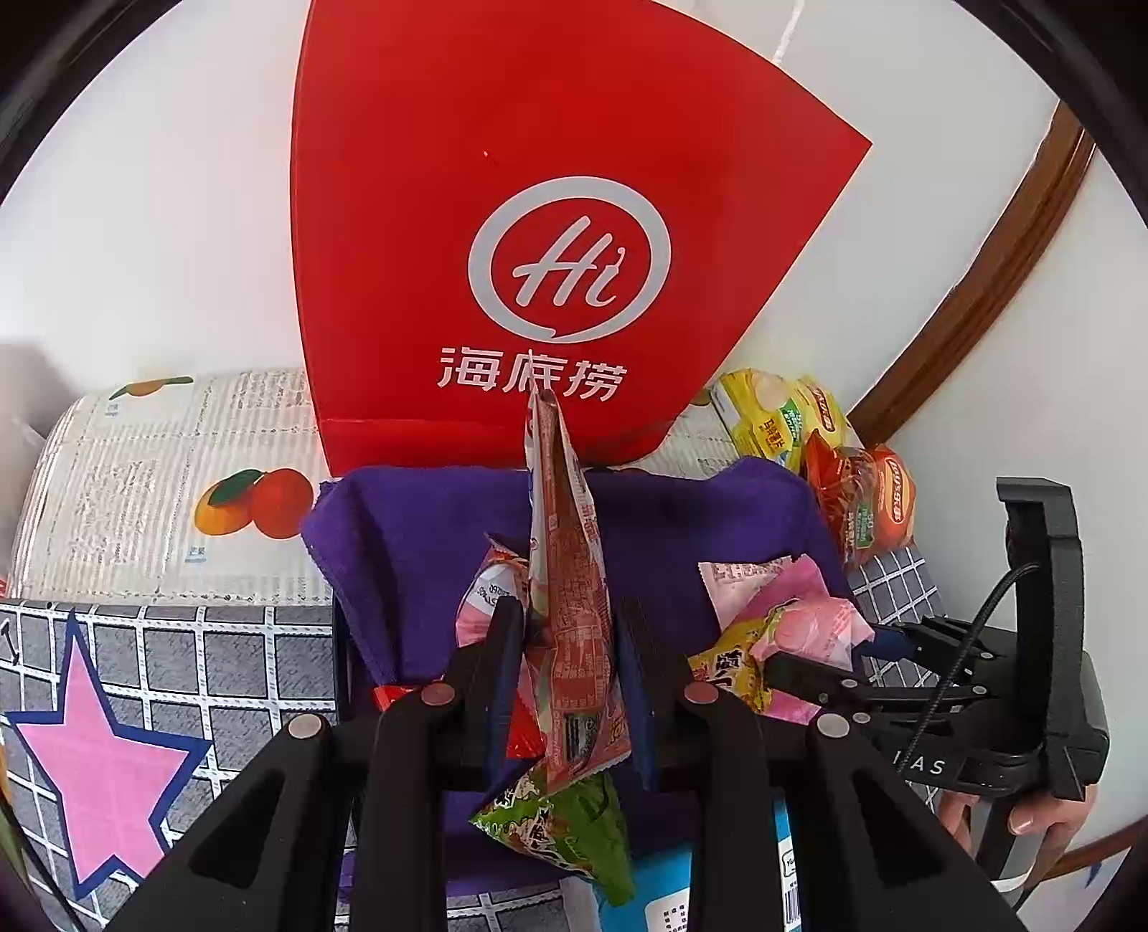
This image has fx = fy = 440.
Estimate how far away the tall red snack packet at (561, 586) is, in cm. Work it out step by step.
Actual size ≈ 1.9 cm
Endpoints: (530, 591), (605, 580)
Size in pixels = √((605 - 530)² + (591 - 580)²) = 76 px
Depth = focal length × actual size / size in pixels = 440 × 1.9 / 76 = 11.0 cm
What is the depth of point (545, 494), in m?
0.12
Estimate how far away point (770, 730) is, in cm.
6.8
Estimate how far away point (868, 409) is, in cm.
55.3
